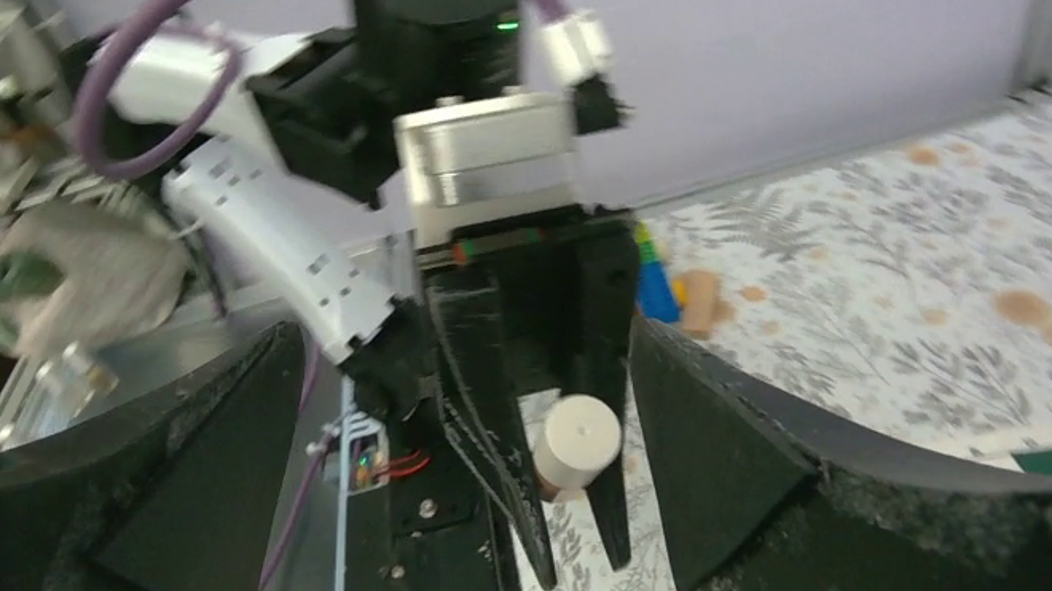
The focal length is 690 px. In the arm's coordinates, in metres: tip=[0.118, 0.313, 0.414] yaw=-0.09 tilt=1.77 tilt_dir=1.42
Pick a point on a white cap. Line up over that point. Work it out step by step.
White cap: pixel (577, 446)
Spot straight below the gripper: below the image
Offset right in the image ≈ 0.014 m
Offset up in the image ≈ 0.020 m
Image right, in the arm's axes = (cos(yaw), sin(yaw)) = (cos(-0.09), sin(-0.09)) = (0.996, -0.090)
Image up, in the arm's axes = (-sin(yaw), cos(yaw)) = (0.090, 0.996)
Move = offset right * image right + offset up * image up = 0.014 * (0.996, -0.090) + 0.020 * (0.090, 0.996) = (0.016, 0.019) m
Goal = tip + move = (0.118, 0.313) + (0.016, 0.019) = (0.134, 0.332) m
Length of the move = sqrt(0.016^2 + 0.019^2) = 0.025 m
Already lined up (within 0.02 m)? 0.025 >= 0.02, so no
